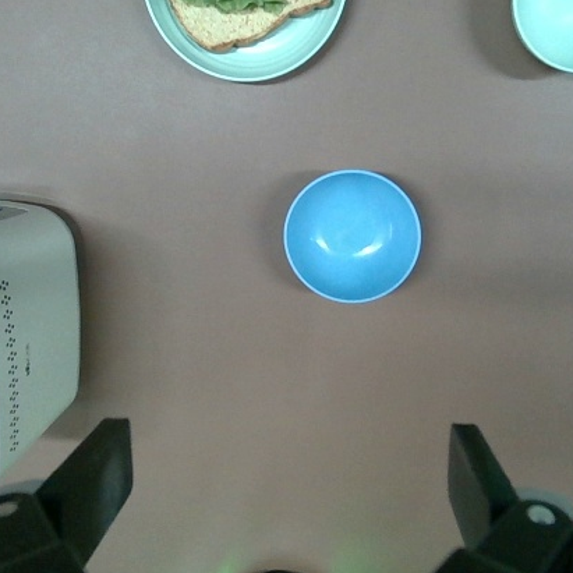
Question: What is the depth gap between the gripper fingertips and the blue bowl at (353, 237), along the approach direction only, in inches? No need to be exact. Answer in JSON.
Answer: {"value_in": 17}

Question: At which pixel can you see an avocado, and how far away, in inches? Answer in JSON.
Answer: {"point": null, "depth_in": null}

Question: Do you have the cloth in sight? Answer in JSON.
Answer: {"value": false}

